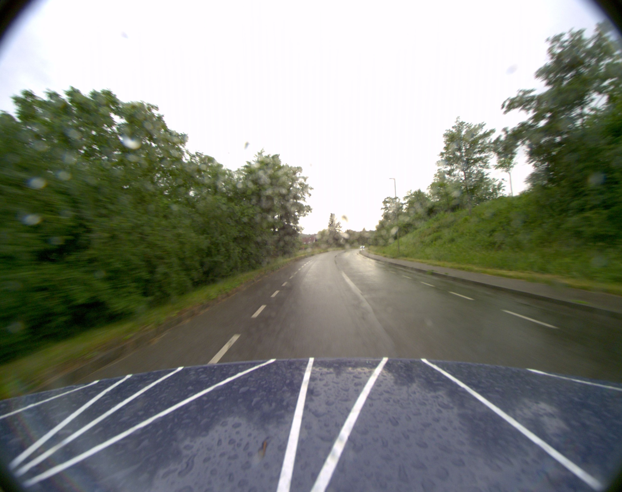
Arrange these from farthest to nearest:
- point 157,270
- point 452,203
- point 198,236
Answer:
point 452,203 > point 198,236 > point 157,270

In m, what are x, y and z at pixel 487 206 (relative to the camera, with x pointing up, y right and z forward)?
(4.13, 17.42, 21.77)

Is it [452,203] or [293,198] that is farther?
[452,203]

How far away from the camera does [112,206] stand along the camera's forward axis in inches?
236

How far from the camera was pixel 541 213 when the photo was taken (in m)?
11.7

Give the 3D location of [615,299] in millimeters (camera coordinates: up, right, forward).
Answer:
(-1228, 7247, 5223)

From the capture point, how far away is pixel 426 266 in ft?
46.1

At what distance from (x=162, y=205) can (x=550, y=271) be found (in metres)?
15.5

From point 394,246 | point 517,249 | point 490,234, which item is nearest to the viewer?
point 517,249

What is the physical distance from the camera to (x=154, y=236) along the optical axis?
6.01m

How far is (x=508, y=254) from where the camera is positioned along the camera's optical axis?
10.5m

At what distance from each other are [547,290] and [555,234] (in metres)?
3.94

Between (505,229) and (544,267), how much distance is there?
6400mm

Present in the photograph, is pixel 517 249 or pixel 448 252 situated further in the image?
pixel 448 252

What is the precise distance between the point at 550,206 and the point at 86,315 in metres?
18.7

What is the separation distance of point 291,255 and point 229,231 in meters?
16.8

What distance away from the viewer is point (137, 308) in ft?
14.0

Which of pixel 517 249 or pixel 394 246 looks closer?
pixel 517 249

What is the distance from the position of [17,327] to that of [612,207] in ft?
52.8

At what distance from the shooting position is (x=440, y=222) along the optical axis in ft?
83.2

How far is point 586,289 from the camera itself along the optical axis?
6130 mm

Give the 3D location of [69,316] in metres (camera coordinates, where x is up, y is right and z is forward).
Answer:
(-1.12, -4.01, 3.61)

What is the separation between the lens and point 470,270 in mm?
10521
